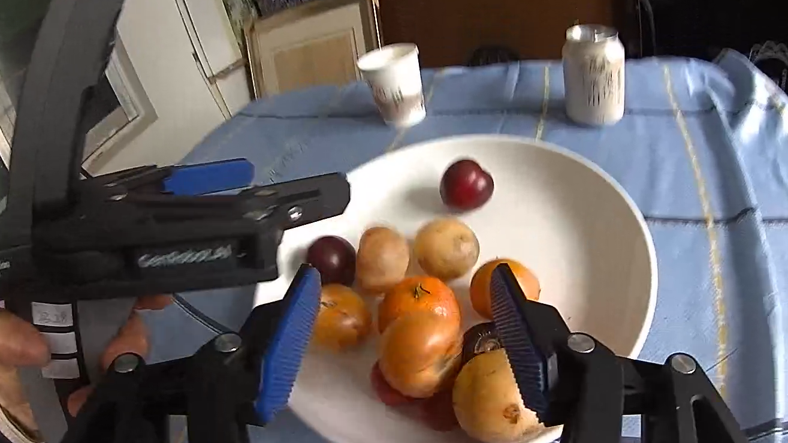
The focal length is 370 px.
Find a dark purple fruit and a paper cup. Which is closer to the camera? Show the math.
Dark purple fruit: pixel (465, 181), depth ≈ 26.7 cm
Paper cup: pixel (392, 73), depth ≈ 39.9 cm
Compare the depths: 26.7 < 39.9
Closer to the camera: dark purple fruit
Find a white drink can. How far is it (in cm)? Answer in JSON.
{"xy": [592, 51], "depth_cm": 29.8}
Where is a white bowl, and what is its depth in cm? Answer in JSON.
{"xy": [555, 214], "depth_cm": 25.5}
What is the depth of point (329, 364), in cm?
19.8
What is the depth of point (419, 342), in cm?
15.2
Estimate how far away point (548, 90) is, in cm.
41.4
